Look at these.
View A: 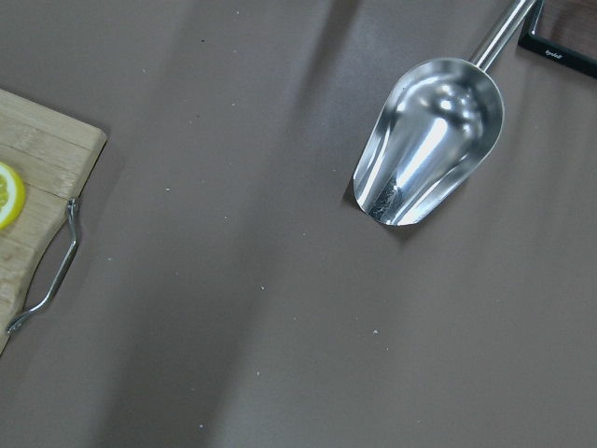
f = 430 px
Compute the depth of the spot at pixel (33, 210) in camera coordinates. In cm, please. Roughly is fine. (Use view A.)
35
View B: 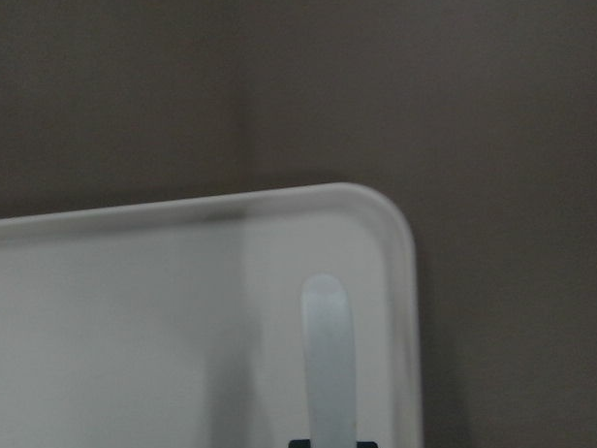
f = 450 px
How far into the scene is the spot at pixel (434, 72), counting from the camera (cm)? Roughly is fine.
21
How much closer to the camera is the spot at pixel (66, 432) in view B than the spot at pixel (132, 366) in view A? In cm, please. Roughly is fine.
15
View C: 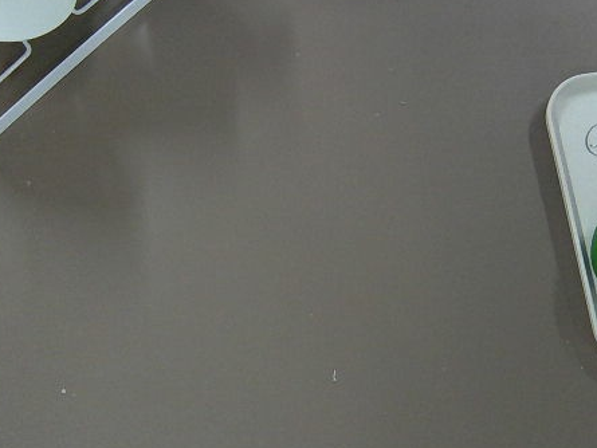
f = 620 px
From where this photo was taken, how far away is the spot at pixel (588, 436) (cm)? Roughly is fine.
44
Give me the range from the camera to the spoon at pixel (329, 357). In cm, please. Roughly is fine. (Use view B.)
19
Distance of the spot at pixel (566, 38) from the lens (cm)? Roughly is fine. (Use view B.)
21
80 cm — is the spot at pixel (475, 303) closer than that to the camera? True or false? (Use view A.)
True
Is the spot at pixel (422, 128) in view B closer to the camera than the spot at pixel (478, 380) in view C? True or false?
True
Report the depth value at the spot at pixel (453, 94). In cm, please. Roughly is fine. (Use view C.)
49
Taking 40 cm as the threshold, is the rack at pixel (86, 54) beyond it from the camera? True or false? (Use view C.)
True
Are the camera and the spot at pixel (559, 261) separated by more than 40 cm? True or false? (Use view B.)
False
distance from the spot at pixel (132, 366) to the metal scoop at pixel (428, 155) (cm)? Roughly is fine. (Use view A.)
30
